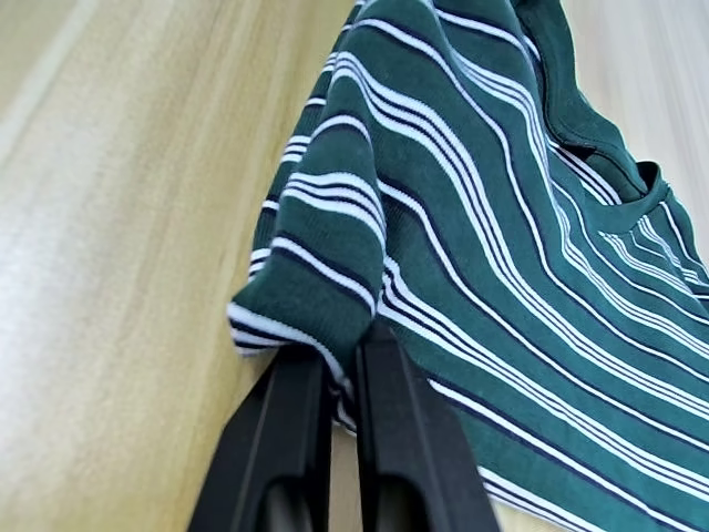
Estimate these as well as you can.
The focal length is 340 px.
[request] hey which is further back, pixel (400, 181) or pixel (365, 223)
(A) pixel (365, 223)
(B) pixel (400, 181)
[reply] B
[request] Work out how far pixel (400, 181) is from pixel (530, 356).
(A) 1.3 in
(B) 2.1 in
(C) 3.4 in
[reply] C
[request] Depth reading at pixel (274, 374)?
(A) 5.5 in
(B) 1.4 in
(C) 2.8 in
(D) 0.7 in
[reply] C
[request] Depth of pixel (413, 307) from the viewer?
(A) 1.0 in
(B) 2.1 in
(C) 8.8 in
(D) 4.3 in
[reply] D
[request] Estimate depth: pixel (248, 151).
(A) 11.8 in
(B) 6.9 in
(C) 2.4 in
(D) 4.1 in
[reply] D
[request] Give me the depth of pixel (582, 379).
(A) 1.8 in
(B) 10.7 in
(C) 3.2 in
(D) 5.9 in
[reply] D
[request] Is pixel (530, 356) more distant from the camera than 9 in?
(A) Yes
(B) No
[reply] B
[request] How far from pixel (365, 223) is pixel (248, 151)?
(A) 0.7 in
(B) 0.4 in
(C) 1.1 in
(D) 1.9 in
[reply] D
